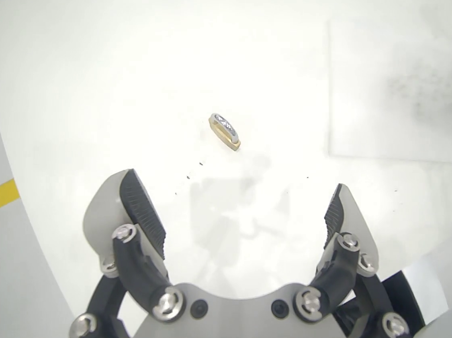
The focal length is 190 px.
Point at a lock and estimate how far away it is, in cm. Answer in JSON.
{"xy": [224, 132], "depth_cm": 22.6}
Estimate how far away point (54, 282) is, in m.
0.229
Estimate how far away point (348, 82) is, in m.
0.269
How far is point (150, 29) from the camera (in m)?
0.249
